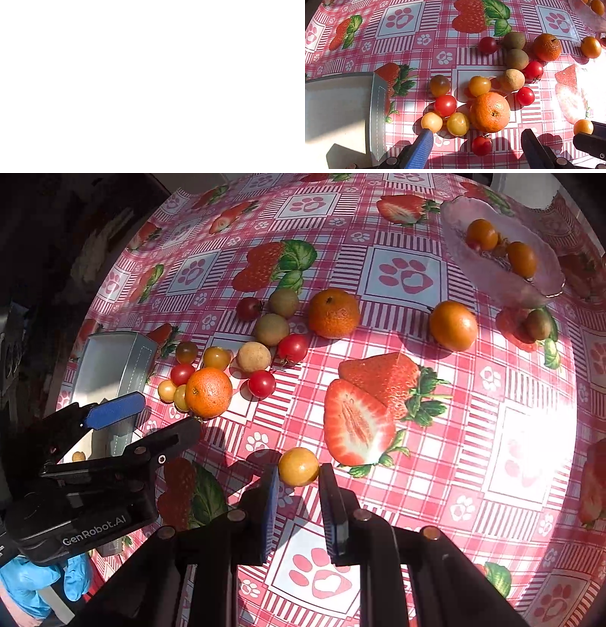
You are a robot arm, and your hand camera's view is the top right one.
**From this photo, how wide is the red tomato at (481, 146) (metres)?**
0.020 m

